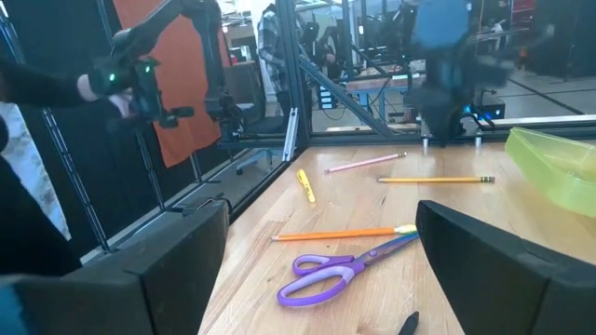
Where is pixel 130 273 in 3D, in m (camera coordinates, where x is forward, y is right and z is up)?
(0.060, -0.033, -0.021)

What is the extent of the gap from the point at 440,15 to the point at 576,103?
4178 mm

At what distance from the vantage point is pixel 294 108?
31.26 inches

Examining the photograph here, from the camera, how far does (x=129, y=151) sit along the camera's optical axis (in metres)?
2.33

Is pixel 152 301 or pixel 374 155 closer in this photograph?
pixel 152 301

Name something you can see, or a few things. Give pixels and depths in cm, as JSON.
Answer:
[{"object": "purple scissors", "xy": [327, 274], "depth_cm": 33.9}]

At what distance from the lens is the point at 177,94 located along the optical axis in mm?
2718

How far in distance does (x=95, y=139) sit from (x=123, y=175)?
332 millimetres

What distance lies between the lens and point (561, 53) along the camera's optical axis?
4.36m

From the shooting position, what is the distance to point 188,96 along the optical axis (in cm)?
284.0

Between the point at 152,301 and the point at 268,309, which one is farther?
the point at 268,309

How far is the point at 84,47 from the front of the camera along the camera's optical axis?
2.08 meters

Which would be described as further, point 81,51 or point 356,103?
point 81,51

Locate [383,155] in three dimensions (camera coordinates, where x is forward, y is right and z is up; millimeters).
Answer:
(680, 193, 23)

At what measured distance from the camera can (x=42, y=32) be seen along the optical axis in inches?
73.19

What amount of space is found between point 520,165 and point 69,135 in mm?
2377

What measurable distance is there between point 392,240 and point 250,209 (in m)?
0.25

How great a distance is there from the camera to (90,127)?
208.1 cm
